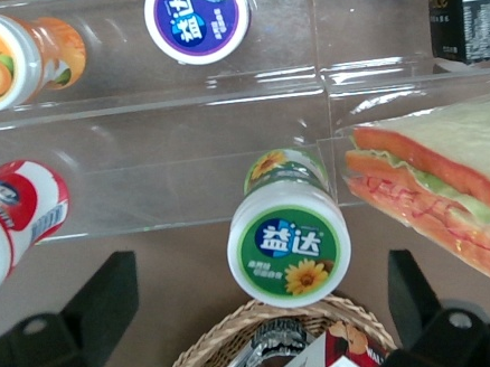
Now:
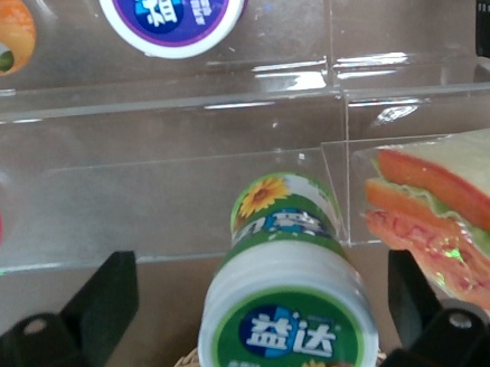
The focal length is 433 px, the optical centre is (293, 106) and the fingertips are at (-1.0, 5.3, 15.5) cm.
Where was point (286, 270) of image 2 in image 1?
[284, 195]
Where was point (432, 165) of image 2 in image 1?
[389, 131]
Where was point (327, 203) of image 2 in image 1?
[316, 168]
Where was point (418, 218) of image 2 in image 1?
[382, 172]
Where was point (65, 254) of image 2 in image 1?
[117, 221]
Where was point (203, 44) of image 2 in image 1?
[220, 53]
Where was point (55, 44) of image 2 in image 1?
[100, 62]
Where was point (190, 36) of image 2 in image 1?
[211, 47]
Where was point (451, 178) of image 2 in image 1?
[401, 138]
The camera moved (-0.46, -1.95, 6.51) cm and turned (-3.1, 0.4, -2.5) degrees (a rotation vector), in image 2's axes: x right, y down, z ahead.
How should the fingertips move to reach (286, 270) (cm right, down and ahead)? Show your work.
Match in image 1: (284, 195)
Lens distortion: small
Corrected for the turn = (284, 195) rotated by (3.1, -0.4, 2.5) degrees = (278, 170)
Disparity in y = 170 - 270 = -100 px
Pixels from centre = 170 - 106 = 64 px
Depth = (focal length · move down - pixels from centre · move ahead) / disparity = (433 · (-1.95) - 64 · 6.51) / (-100) = (-844.35 - 416.64) / (-100) = -1260.99 / (-100) = 12.6 cm
Right of the camera = (x - centre x) · depth / focal length = (286 - 293) · 12.6 / 433 = -0.2 cm
Down from the camera = (y - centre y) · depth / focal length = (270 - 106) · 12.6 / 433 = 4.8 cm
From the fingertips = (right, down, depth) - fingertips = (-0.2, 4.8, 12.6) - (-1.0, 5.3, 15.5) = (0.8, -0.5, -2.9) cm
Would closing now pinch that exact spot? maybe
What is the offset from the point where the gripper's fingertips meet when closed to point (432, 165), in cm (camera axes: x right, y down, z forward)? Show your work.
Match in image 1: (389, 131)
Lens distortion: small
Corrected for the turn = (389, 131) rotated by (3.1, -0.4, 2.5) degrees = (385, 112)
Disparity in y = 112 - 165 = -53 px
Pixels from centre = 112 - 106 = 6 px
Depth = (focal length · move down - pixels from centre · move ahead) / disparity = (433 · (-1.95) - 6 · 6.51) / (-53) = (-844.35 - 39.06) / (-53) = -883.41 / (-53) = 16.7 cm
Right of the camera = (x - centre x) · depth / focal length = (432 - 293) · 16.7 / 433 = 5.4 cm
Down from the camera = (y - centre y) · depth / focal length = (165 - 106) · 16.7 / 433 = 2.3 cm
From the fingertips = (right, down, depth) - fingertips = (5.4, 2.3, 16.7) - (-1.0, 5.3, 15.5) = (6.4, -3.0, 1.2) cm
Would closing now pinch that exact spot? no
